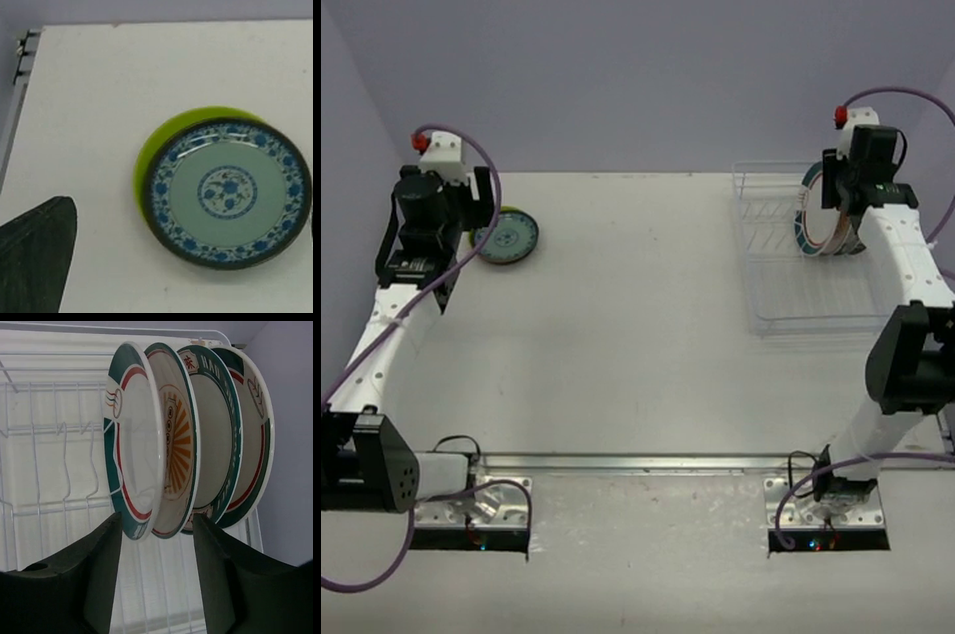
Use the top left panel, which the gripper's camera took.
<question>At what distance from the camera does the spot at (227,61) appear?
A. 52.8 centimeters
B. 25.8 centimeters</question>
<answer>A.</answer>
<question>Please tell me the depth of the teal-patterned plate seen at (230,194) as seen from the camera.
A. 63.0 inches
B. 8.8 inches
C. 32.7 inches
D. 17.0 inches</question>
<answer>D.</answer>
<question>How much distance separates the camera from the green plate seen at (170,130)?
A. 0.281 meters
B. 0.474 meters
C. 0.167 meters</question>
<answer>B.</answer>
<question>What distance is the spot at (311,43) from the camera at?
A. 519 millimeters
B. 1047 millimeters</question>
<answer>A.</answer>
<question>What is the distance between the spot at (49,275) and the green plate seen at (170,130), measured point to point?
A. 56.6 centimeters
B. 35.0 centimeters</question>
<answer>B.</answer>
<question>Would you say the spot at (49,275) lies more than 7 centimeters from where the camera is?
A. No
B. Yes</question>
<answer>B.</answer>
